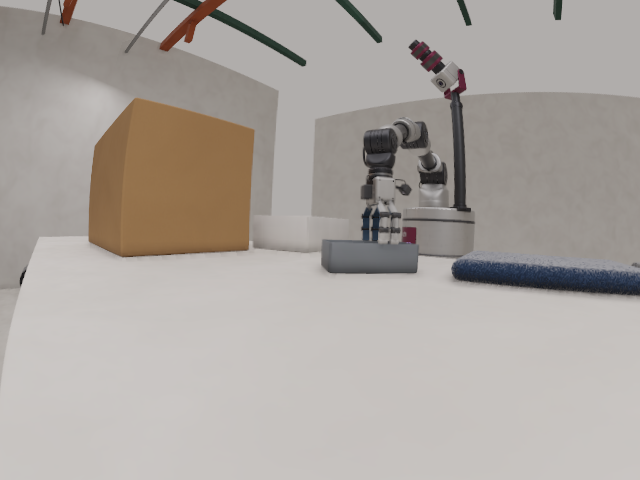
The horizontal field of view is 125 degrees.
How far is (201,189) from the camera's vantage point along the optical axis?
91.1 centimetres

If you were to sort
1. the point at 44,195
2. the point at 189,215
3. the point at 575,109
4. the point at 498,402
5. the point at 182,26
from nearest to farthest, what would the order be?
1. the point at 498,402
2. the point at 189,215
3. the point at 44,195
4. the point at 182,26
5. the point at 575,109

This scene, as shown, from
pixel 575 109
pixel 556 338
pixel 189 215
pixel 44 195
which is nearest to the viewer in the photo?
pixel 556 338

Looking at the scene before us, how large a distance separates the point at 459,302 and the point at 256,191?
6.159m

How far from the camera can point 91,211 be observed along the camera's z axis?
1.046 metres

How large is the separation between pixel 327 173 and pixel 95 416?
27.601 feet

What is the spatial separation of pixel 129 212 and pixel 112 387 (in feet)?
2.396

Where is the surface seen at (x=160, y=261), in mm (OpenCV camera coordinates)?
(-421, 57, 693)

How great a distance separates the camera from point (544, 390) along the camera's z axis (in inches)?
5.59

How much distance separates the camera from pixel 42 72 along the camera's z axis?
2.396 metres

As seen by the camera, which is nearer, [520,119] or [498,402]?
[498,402]

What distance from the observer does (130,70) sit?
142.28 inches

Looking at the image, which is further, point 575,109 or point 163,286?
point 575,109

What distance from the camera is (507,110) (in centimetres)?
525.3

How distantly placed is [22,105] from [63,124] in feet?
2.619

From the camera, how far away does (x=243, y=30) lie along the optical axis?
391.3 cm

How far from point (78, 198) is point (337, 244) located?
4.534 metres

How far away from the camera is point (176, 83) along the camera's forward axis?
4376mm

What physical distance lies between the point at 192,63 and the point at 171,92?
807 mm

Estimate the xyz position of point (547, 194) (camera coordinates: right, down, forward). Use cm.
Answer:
(485.0, -97.0, 487.0)

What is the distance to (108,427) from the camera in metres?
0.101

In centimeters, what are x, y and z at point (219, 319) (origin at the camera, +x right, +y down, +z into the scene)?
(-11.0, 8.7, 30.0)

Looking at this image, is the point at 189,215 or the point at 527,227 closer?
the point at 189,215
